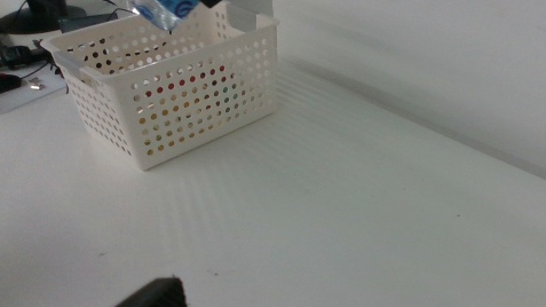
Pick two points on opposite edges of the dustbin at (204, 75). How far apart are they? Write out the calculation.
Physical size ≈ 29.2 cm
Edges: (77, 109), (276, 57)
Size in the image = √((276 − 77)² + (109 − 57)²) = 206 px
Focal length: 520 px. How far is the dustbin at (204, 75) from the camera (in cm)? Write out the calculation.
Distance = focal length × physical size ÷ size in the image = 520 × 29.2 ÷ 206 = 73.7 cm
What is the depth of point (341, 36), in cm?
92.2
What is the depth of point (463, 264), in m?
0.550
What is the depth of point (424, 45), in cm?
79.4
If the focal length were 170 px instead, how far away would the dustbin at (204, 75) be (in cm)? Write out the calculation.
Distance = focal length × physical size ÷ size in the image = 170 × 29.2 ÷ 206 = 24.1 cm
